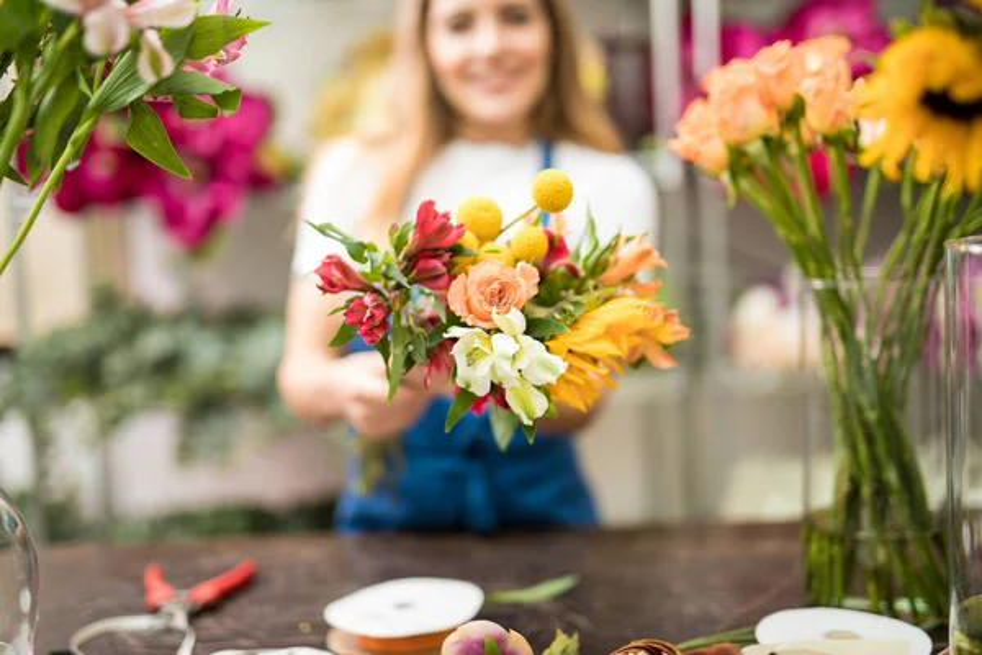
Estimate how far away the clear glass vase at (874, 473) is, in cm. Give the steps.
Endpoints: (870, 276), (876, 613)
Physical size ≈ 23.6 cm
Apparent size = √((876 - 870)² + (613 - 276)²) = 337 px
Focal length ≈ 1070 px
Distance = focal length · physical size / apparent size = 1070 · 23.6 / 337 = 74.9 cm
